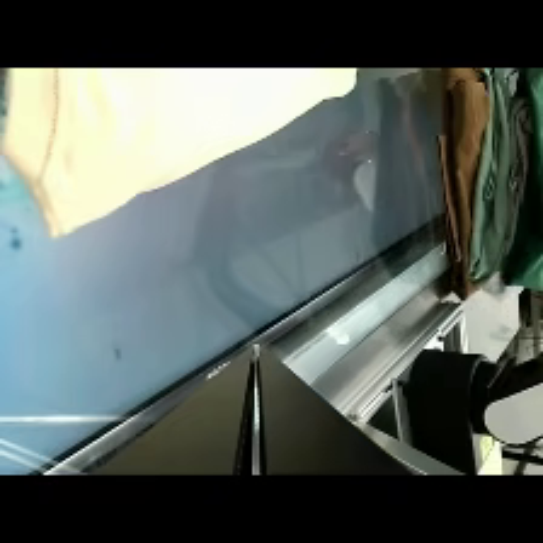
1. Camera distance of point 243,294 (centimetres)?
about 49.7 centimeters
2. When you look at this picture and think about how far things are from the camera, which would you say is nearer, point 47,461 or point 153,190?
point 47,461
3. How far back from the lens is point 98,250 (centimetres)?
about 37.9 centimeters
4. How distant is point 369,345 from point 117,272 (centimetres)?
about 35.6 centimeters
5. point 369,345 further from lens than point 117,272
yep
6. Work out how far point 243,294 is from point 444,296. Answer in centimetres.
about 45.4 centimeters
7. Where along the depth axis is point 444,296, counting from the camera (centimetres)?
about 84.8 centimeters
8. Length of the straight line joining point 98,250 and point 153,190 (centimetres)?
about 6.4 centimeters
